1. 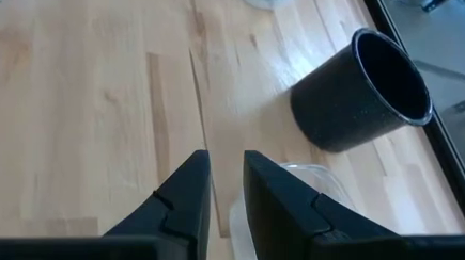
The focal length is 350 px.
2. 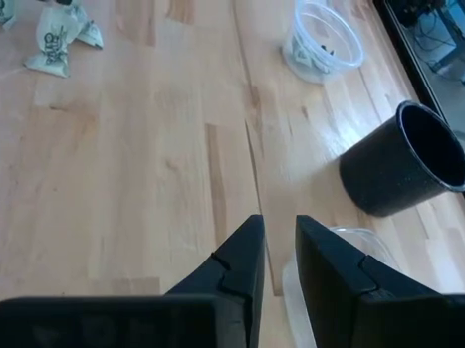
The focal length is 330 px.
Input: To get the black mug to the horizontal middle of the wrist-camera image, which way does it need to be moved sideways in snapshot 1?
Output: Left
